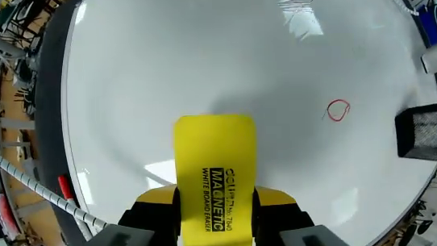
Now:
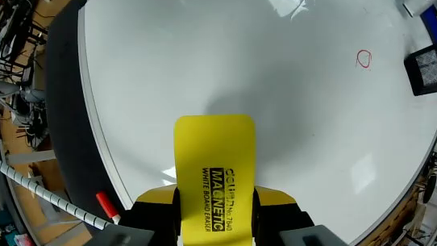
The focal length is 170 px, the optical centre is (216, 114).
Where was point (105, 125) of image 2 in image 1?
[70, 124]
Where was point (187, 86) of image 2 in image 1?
[129, 110]
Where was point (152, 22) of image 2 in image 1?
[120, 39]
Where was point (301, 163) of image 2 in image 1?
hidden
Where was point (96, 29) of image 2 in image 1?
[81, 34]
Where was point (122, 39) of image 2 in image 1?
[95, 50]
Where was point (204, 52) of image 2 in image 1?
[150, 79]
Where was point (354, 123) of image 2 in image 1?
[297, 182]
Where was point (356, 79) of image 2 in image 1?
[317, 134]
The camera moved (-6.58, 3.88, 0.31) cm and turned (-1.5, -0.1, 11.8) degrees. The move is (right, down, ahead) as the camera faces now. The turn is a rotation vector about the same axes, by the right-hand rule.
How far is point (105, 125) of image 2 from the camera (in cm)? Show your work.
Same point in image 1: (70, 124)
Lens distortion: too large to triangulate
Estimated depth: about 17.3 cm
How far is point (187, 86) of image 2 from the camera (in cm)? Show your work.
Same point in image 1: (129, 110)
Lens distortion: too large to triangulate
Estimated depth: about 16.9 cm
